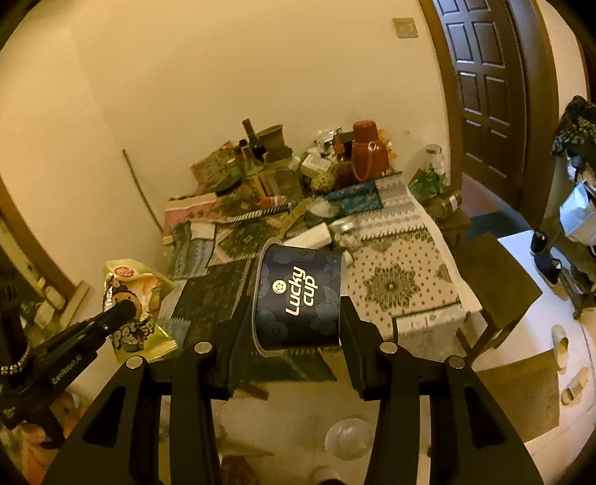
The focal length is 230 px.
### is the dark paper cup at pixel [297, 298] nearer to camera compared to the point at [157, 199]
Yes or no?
Yes.

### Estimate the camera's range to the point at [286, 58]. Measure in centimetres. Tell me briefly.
The distance from the camera to the point at [286, 58] is 64.1 cm.

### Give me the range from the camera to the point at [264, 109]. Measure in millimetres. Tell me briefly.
The point at [264, 109] appears at a camera distance of 778 mm.

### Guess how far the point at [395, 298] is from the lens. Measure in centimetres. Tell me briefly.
The camera is separated from the point at [395, 298] by 36.3 cm.

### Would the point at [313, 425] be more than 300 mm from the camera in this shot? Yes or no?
Yes.

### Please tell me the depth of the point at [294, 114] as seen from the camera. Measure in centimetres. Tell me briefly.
In camera coordinates, the point at [294, 114] has a depth of 78.8 cm.

